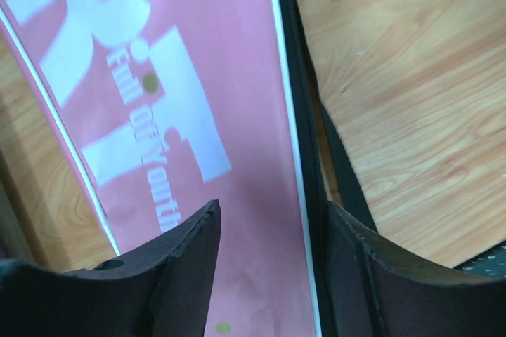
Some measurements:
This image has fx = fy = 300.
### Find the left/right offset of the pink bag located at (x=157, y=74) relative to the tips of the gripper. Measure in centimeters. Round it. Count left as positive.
+8

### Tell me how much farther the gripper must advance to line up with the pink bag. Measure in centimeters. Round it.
9

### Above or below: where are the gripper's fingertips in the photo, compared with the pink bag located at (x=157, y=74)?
below

